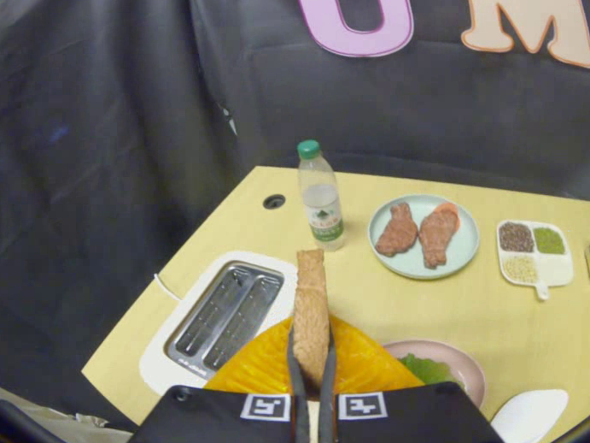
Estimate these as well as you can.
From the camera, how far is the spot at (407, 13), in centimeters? Maybe 35.8 centimeters.
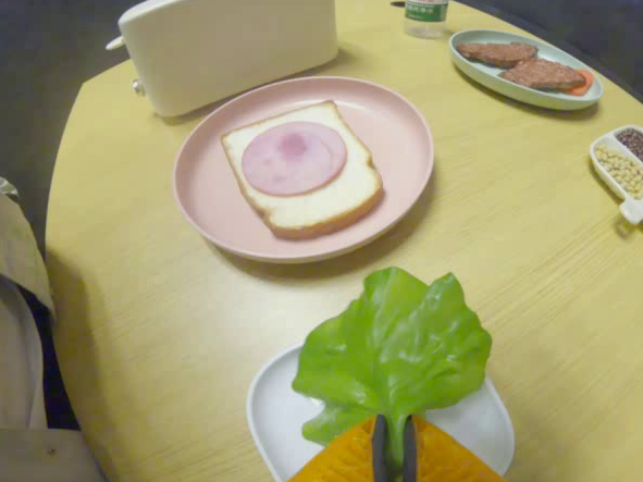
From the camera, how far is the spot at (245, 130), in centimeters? Maybe 28.9 centimeters.
